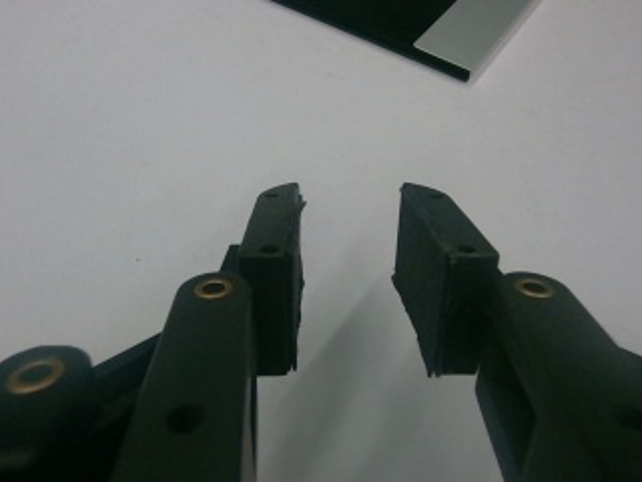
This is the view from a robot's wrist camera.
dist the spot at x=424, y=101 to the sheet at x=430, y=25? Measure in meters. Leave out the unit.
0.055
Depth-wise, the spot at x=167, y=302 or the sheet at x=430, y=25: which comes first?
spot at x=167, y=302
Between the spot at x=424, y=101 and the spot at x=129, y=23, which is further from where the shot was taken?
spot at x=129, y=23
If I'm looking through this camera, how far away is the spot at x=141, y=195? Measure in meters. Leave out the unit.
0.156
